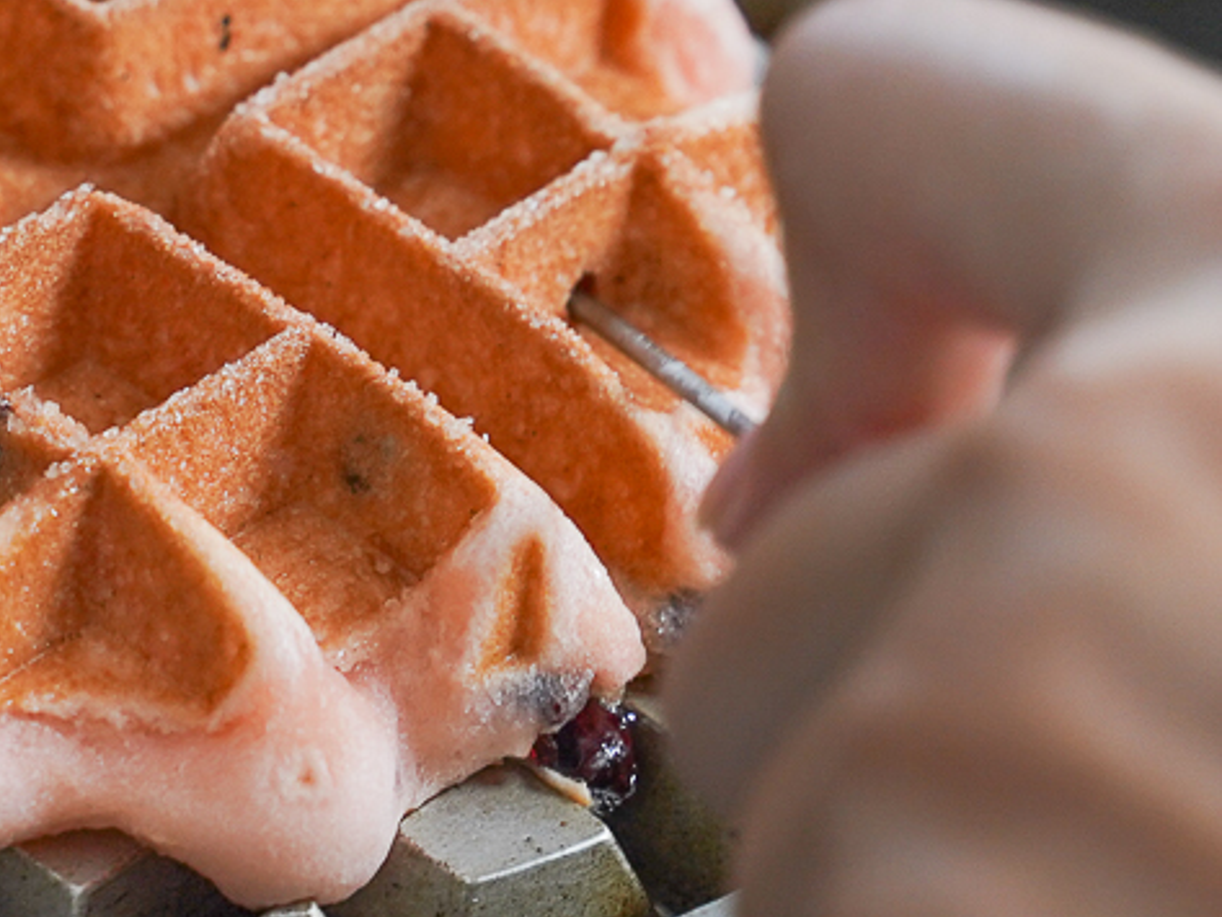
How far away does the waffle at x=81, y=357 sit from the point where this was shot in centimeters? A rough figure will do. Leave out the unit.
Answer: 48
